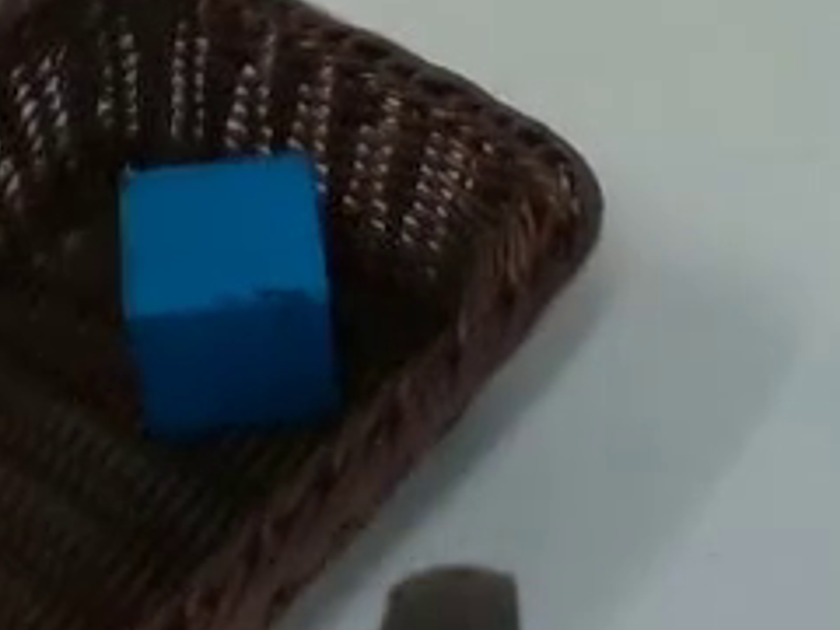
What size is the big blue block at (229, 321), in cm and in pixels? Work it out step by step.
True size ≈ 6.8 cm
Opposite edges: (208, 165), (244, 429)
Size in pixels = √((244 - 208)² + (429 - 165)²) = 266 px
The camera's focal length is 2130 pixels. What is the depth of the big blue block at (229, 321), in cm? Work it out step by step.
Depth = focal length × true size / size in pixels = 2130 × 6.8 / 266 = 54.5 cm
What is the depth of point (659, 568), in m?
0.539
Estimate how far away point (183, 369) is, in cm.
52.8
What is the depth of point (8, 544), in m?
0.535
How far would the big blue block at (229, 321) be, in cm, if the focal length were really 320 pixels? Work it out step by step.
Depth = focal length × true size / size in pixels = 320 × 6.8 / 266 = 8.2 cm
